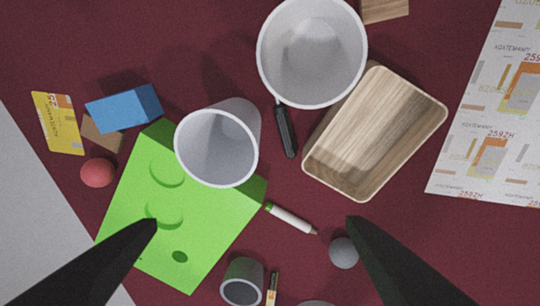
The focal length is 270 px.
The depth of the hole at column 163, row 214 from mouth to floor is 0.8 cm.
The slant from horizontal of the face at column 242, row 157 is 82°.
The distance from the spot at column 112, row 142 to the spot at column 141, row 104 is 9.6 cm.
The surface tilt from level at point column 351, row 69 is 80°.
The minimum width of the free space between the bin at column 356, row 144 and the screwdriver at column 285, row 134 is 0.5 cm.
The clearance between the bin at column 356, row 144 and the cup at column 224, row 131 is 5.1 cm.
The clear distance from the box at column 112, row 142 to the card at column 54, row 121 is 0.7 cm.
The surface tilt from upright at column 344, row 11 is 11°.
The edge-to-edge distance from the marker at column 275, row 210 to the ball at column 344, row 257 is 1.9 cm.
